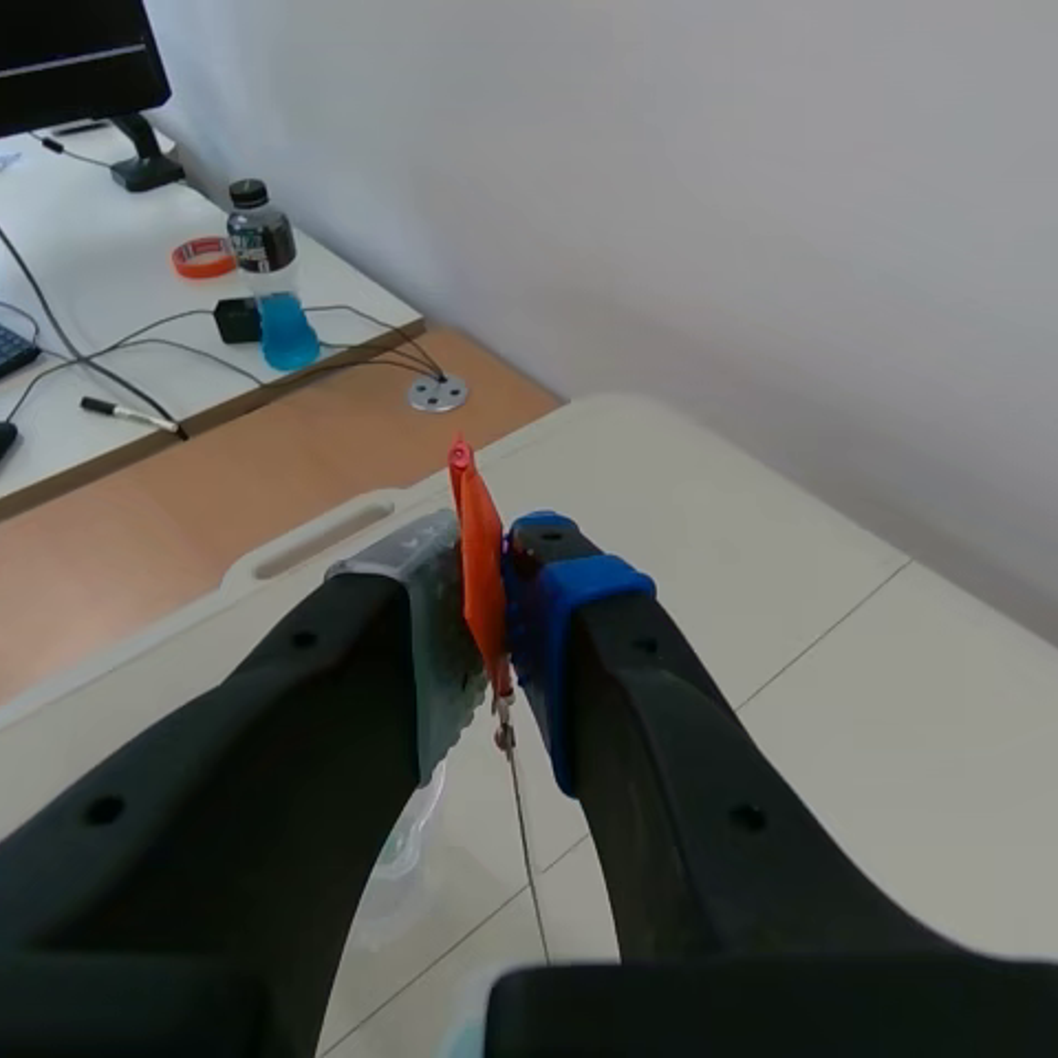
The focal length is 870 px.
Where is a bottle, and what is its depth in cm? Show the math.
Location: (258, 230)
Edges: (244, 179), (301, 367)
Apparent size = √((301 - 244)² + (367 - 179)²) = 196 px
Actual size ≈ 22.9 cm
Distance from the camera = focal length · actual size / apparent size = 870 · 22.9 / 196 = 101.6 cm
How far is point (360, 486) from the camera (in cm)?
93.1
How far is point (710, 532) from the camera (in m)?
0.58
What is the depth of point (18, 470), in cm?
92.8
